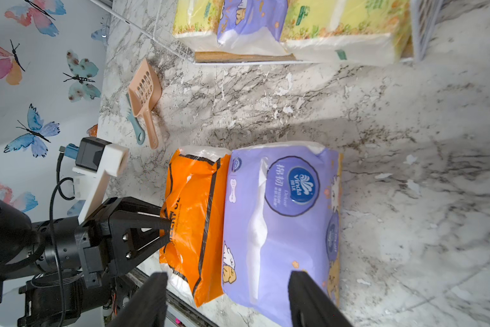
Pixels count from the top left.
Q: In the image seen by the wrist camera, must the arm shift upward or downward to aim at the yellow-green tissue pack at (348, 21)?
A: up
Q: How much does the wrist need to advance for the fingertips to be even with the orange pack at (193, 207), in centimeters?
A: roughly 11.7 centimetres
Q: Is the yellow-green tissue pack at (348, 21) leftwards compared to the claw? Write 1 for yes and 0 for no.
A: 0
Q: Is the orange pack at (193, 207) left or right of the gripper, and by how much, in centimeters?
A: 3.1 centimetres to the left
Q: For this image, determine the depth of the yellow-green tissue pack at (348, 21). Answer in centimeters.
A: roughly 16.3 centimetres
